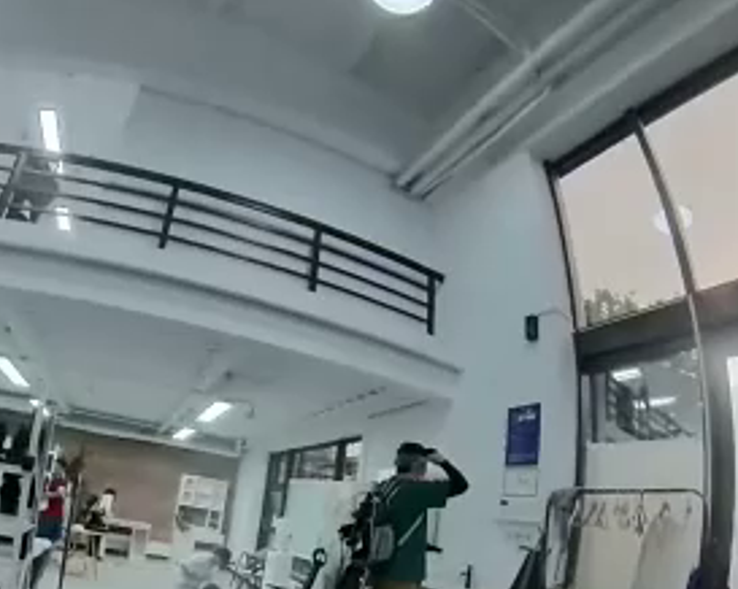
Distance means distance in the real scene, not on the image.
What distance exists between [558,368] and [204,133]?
11.715 ft

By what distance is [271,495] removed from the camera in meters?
5.401

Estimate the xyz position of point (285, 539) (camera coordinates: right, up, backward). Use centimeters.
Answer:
(-95.8, -323.7, -482.9)

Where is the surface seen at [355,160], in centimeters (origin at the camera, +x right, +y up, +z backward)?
(-10.0, 144.0, -480.1)

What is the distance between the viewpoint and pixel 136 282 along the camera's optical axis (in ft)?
8.469

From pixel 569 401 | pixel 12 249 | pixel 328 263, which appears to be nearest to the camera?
pixel 12 249

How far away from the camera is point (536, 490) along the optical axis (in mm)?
2759

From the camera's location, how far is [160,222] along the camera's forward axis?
3.102m

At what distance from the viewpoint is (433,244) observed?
4.840 m

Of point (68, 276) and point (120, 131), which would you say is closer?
point (68, 276)

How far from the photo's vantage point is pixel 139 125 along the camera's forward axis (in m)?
3.594

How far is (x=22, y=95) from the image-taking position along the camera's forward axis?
322.9 centimetres

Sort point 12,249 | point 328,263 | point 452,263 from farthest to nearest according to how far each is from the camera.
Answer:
point 452,263
point 328,263
point 12,249

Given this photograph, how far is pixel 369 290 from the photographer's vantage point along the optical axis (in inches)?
157.29

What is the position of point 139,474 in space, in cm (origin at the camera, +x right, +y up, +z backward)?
(-310.9, -237.1, -468.1)

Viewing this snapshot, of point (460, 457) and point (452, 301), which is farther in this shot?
point (452, 301)

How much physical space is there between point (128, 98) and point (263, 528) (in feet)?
18.551

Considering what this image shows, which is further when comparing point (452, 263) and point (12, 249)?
point (452, 263)

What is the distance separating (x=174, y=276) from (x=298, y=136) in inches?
95.63

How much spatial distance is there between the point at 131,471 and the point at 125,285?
11.957ft

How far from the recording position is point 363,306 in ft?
12.675

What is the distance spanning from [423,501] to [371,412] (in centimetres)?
232.9

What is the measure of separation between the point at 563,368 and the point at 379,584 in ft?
6.655
